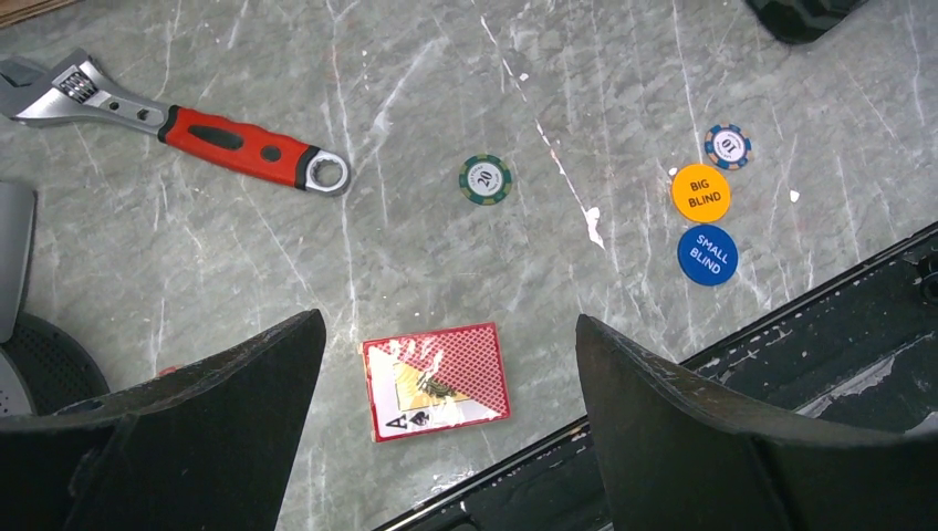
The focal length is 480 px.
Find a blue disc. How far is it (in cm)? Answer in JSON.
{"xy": [708, 254], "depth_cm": 37.2}
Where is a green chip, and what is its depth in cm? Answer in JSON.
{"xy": [483, 174], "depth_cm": 36.5}
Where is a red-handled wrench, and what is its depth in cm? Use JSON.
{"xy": [70, 93], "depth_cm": 33.1}
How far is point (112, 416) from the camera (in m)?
0.067
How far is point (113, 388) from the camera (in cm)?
31.3
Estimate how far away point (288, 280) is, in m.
0.337
